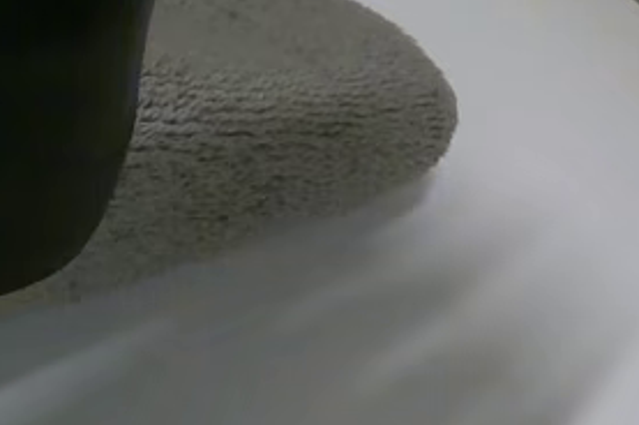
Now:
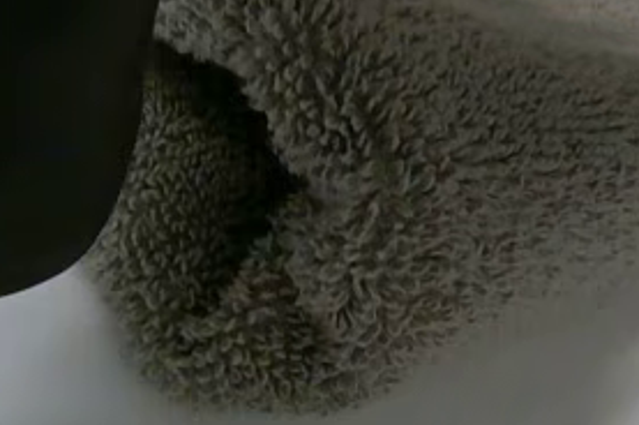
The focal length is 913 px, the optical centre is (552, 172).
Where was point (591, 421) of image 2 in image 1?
out of view
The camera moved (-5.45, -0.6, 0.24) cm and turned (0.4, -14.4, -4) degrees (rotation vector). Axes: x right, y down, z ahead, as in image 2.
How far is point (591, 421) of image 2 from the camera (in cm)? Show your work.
Same point in image 1: out of view, so can't triangulate
Estimated depth ≈ 17.9 cm
